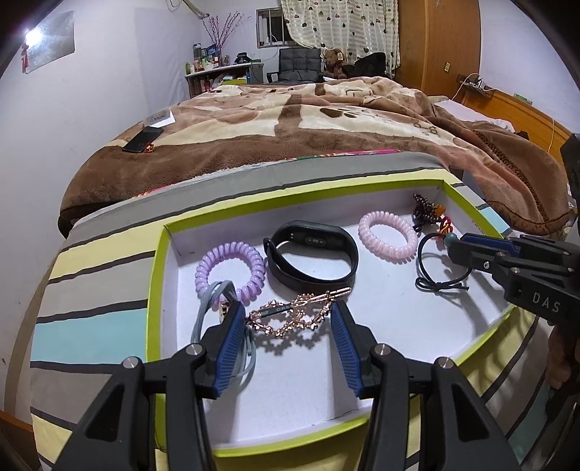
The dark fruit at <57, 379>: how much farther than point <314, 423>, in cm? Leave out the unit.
no dark fruit visible

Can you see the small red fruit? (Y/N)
N

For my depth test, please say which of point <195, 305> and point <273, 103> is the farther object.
point <273, 103>

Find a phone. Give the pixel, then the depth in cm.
<143, 139>, 54.2 cm

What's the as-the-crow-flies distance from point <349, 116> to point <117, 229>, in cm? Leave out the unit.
69.5

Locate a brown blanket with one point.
<290, 120>

